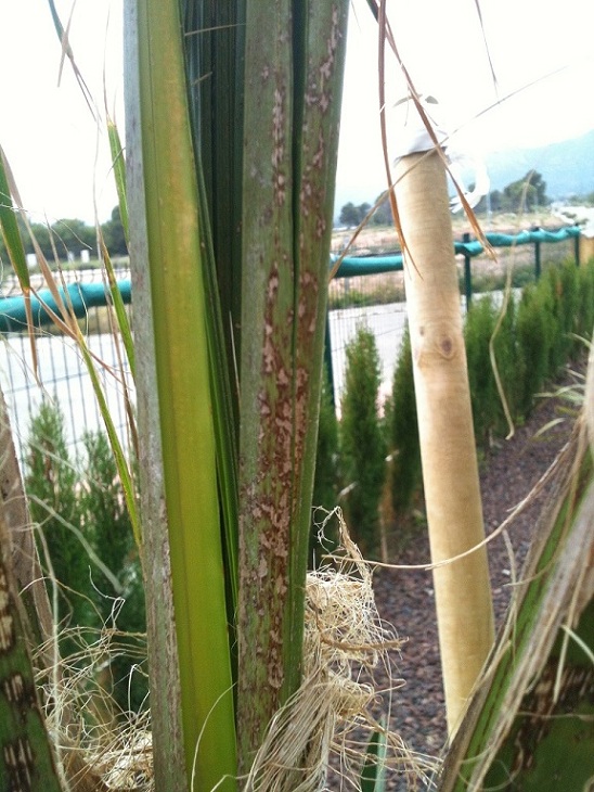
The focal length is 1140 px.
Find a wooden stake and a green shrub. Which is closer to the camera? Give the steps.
Wooden stake: pixel (443, 425), depth ~ 177.6 cm
Green shrub: pixel (101, 534), depth ~ 281.8 cm
Comparison: 177.6 < 281.8
Answer: wooden stake
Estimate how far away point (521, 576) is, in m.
1.127
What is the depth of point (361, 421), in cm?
402.5
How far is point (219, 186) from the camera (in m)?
1.282
